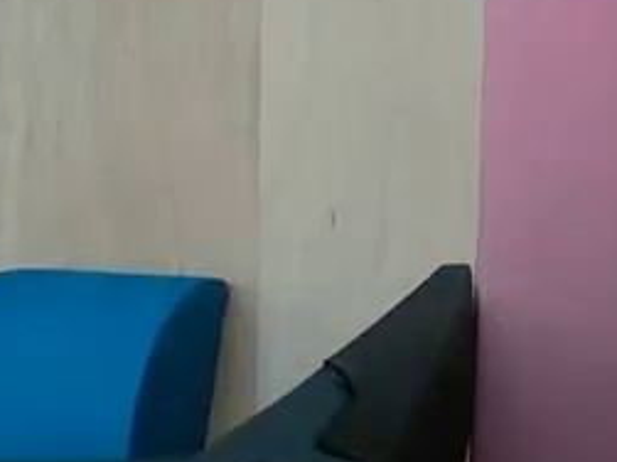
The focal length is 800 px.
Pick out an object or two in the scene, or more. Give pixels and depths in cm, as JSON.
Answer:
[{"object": "pink bar", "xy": [576, 222], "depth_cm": 9.5}]

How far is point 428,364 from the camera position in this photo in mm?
76

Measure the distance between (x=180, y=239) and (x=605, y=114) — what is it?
60mm

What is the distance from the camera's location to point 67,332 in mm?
97

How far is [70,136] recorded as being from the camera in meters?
0.125

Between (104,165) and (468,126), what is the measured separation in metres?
0.052

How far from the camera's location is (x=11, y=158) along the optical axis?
12.6cm

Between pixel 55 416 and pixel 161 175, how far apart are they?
1.45 inches

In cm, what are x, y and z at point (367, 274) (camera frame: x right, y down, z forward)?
(0.8, 0.6, 10.8)

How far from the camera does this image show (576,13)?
3.93 inches

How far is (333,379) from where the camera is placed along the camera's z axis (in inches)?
2.92

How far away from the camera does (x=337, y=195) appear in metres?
0.111

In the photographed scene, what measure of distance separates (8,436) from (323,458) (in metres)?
0.050

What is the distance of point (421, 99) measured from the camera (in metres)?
0.110

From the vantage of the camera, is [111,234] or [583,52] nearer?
[583,52]

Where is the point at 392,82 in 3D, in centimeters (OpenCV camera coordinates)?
(1.2, -2.1, 11.2)
